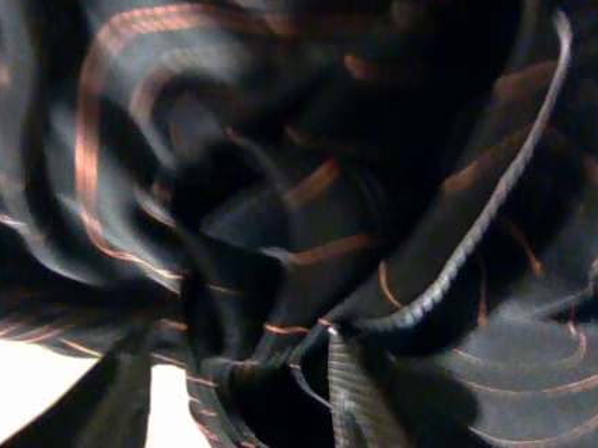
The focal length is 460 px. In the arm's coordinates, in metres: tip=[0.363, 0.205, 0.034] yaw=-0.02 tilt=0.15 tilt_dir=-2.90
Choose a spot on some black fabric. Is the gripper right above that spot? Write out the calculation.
Black fabric: at (170, 153)
Where the gripper would land: (248, 312)
Error right in the picture ≈ -0.022 m
Error up in the picture ≈ 0.035 m
Picture right, in the arm's axes = (cos(yaw), sin(yaw)) = (cos(-0.02), sin(-0.02)) = (1.000, -0.020)
Picture up, in the arm's axes = (-sin(yaw), cos(yaw)) = (0.020, 1.000)
Move = error right × picture right + error up × picture up = -0.022 × (1.000, -0.020) + 0.035 × (0.020, 1.000) = (-0.021, 0.035) m
Goal = tip + move = (0.363, 0.205) + (-0.021, 0.035) = (0.342, 0.240) m
Length of the move = √((-0.021)² + 0.035²) = 0.041 m
Lined up (within 0.02 m)? 0.041 ≥ 0.02, so no
